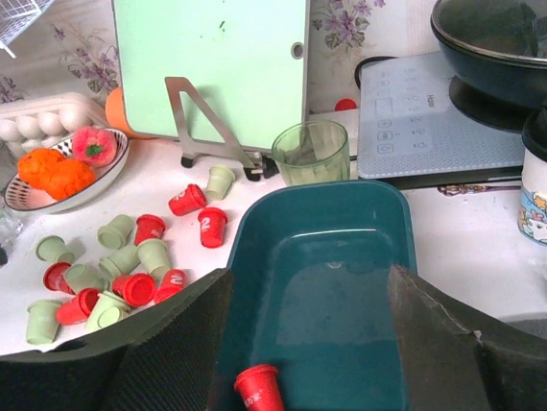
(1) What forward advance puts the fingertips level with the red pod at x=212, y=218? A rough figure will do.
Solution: 22 cm
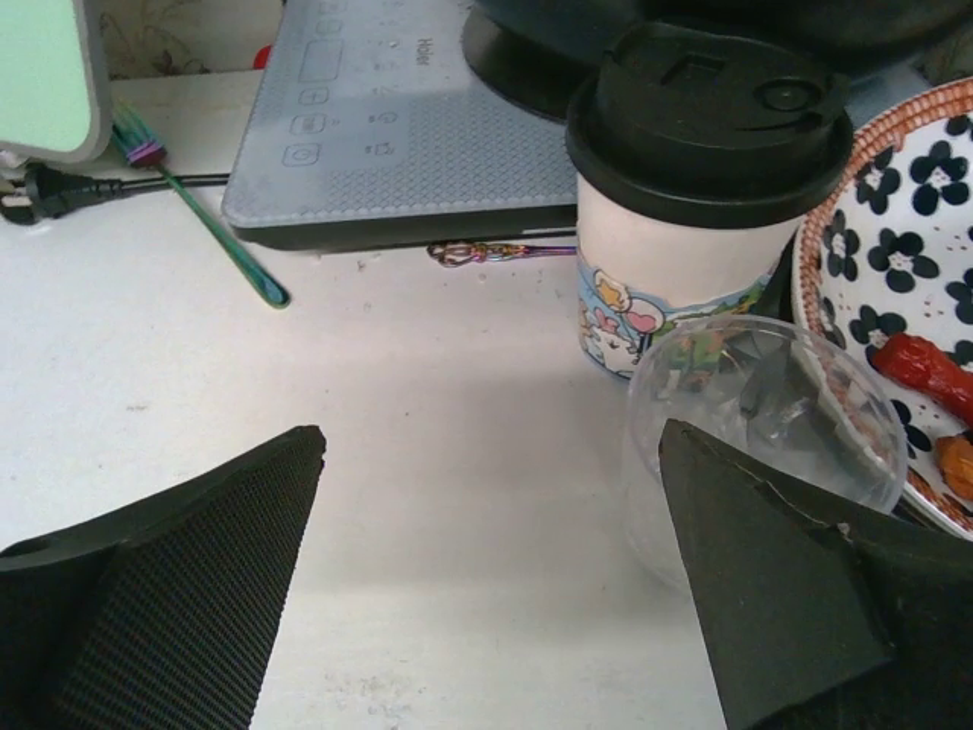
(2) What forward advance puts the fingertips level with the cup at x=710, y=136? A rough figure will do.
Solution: 7 cm
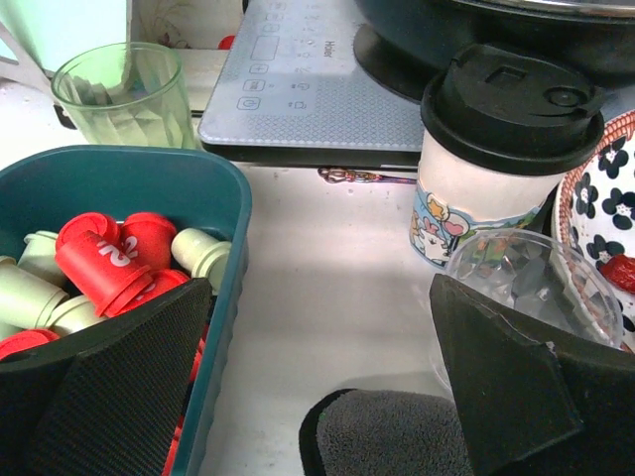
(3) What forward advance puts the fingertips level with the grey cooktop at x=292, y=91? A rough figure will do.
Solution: 21 cm
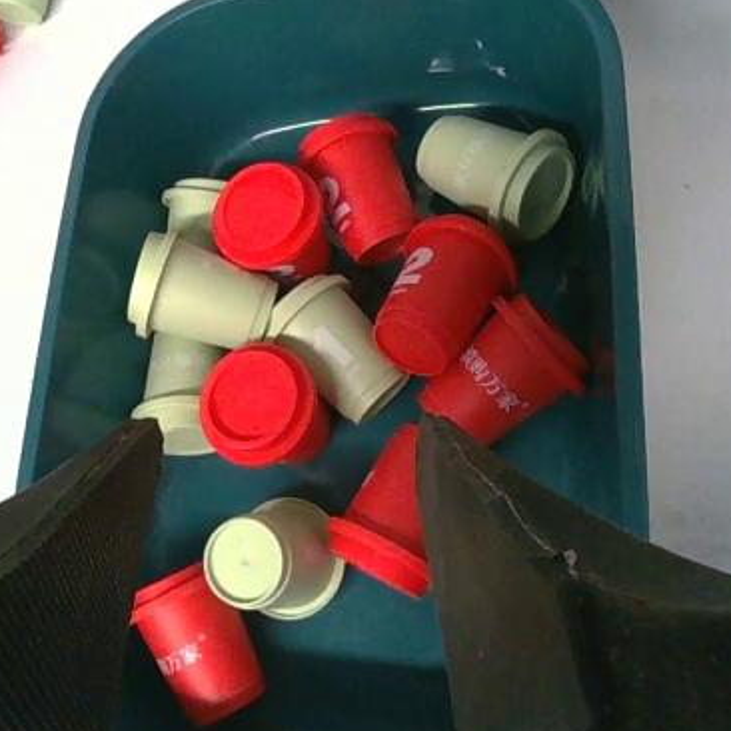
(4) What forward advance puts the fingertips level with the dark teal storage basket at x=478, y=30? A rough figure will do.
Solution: 15 cm
